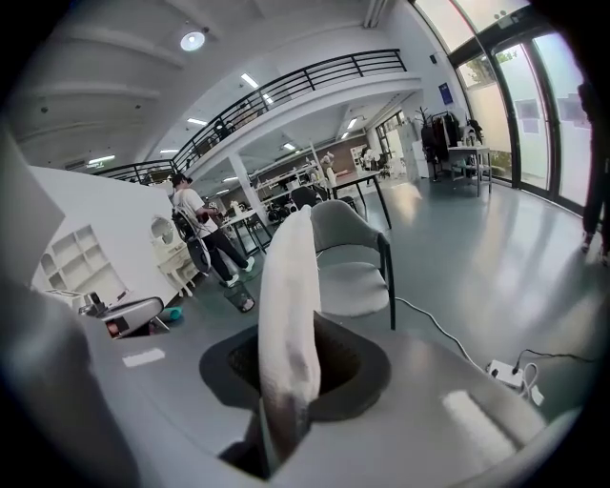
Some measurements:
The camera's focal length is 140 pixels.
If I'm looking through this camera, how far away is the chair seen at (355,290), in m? Around 0.59 m.
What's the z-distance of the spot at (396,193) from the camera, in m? Around 2.82 m.
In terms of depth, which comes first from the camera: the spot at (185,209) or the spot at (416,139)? The spot at (185,209).
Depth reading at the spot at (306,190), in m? Around 2.27 m.
